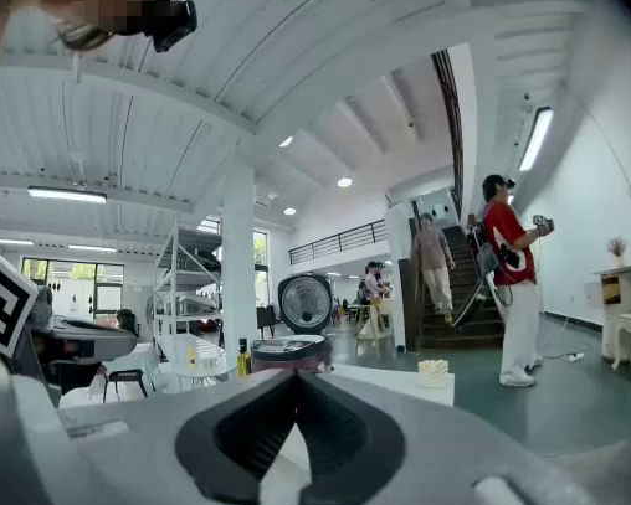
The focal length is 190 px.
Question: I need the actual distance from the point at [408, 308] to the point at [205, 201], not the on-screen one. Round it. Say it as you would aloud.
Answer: three hundred thirty-one centimetres

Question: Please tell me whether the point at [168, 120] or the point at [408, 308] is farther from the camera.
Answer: the point at [408, 308]

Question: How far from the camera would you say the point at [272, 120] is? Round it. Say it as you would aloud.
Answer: one hundred fifty-eight centimetres

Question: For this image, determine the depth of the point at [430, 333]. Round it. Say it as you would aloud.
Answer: two hundred forty-two centimetres

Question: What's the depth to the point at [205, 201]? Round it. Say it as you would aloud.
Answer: two hundred fifty-two centimetres

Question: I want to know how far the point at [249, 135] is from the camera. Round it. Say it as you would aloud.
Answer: one hundred sixty-eight centimetres

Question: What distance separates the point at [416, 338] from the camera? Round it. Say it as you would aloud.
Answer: two hundred thirty-one centimetres

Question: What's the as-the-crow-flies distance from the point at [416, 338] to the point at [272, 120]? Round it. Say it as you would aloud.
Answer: three hundred eleven centimetres

